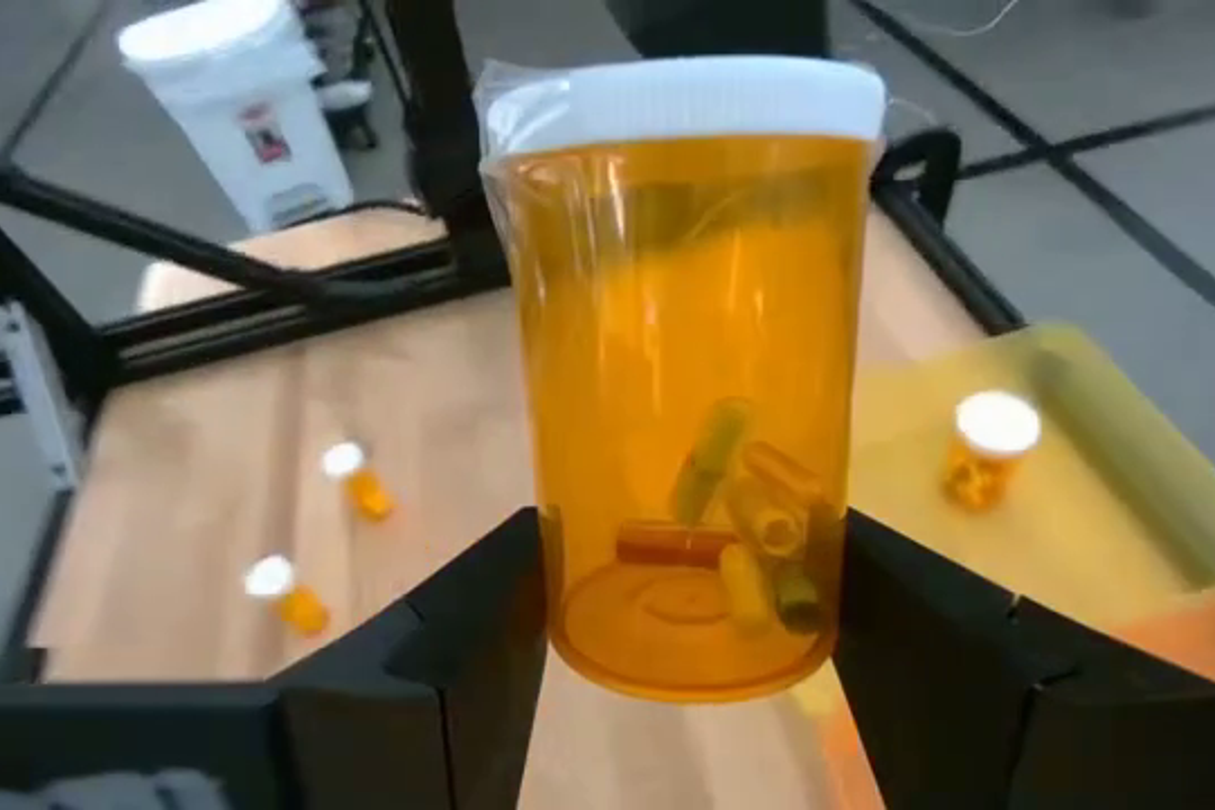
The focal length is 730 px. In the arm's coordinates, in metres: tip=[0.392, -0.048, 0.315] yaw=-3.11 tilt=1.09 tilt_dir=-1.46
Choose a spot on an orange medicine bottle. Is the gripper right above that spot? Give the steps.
Orange medicine bottle: at (687, 385)
Going straight down, the gripper lands at: (678, 532)
Gap right in the image ≈ 0.004 m
Gap up in the image ≈ -0.005 m (measured parallel to the ground, though from here the point appears above the landing spot)
Image right, in the arm's axes = (cos(yaw), sin(yaw)) = (cos(-3.11), sin(-3.11)) = (-1.000, -0.032)
Image up, in the arm's axes = (-sin(yaw), cos(yaw)) = (0.032, -1.000)
Move = gap right × image right + gap up × image up = 0.004 × (-1.000, -0.032) + (-0.005) × (0.032, -1.000) = (-0.004, 0.005) m
Target = tip + move = (0.392, -0.048) + (-0.004, 0.005) = (0.388, -0.043) m
Length of the move = √((-0.004)² + 0.005²) = 0.006 m
Lined up (within 0.02 m)? 0.006 < 0.02, so yes
